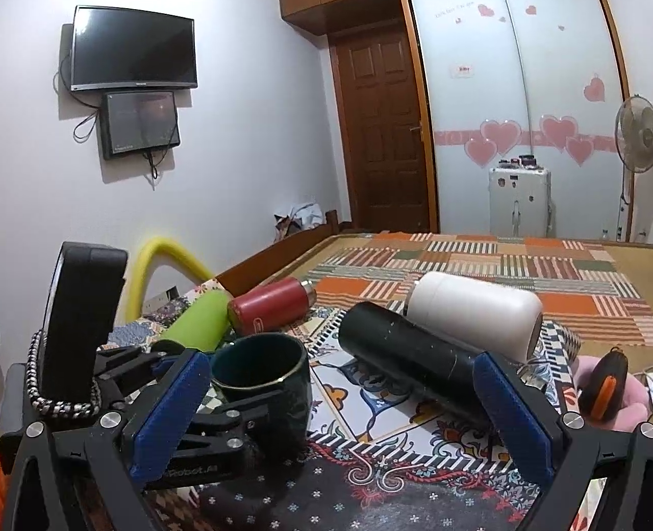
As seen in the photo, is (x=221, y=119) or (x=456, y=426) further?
(x=221, y=119)

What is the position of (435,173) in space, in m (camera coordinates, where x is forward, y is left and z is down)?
(2.040, -0.752, -0.642)

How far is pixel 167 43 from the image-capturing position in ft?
3.700

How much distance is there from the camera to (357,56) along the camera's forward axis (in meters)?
2.483

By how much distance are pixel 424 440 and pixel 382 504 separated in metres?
0.069

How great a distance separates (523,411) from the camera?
7.3 centimetres

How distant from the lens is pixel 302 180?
2.485 metres

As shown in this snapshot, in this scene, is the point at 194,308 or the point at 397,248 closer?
the point at 194,308

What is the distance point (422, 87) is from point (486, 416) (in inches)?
85.43

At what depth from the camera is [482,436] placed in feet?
0.679

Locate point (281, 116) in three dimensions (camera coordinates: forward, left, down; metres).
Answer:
(2.178, 0.348, -1.121)

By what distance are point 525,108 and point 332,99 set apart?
1808mm

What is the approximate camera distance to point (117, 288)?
0.099 meters

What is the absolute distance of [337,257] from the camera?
128.5cm

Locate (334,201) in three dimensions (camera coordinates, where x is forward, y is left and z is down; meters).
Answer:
(3.007, -0.079, -0.611)

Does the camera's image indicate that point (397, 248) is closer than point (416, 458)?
No

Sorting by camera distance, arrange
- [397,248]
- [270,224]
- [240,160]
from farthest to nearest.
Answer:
[270,224] > [240,160] > [397,248]

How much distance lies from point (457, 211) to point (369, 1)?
1.813m

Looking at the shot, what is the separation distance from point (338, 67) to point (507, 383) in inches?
125.20

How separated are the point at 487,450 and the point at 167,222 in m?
1.546

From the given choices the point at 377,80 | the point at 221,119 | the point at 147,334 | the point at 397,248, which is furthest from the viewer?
the point at 377,80

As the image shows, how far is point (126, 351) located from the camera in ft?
0.630

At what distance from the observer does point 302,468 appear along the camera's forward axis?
0.682 ft
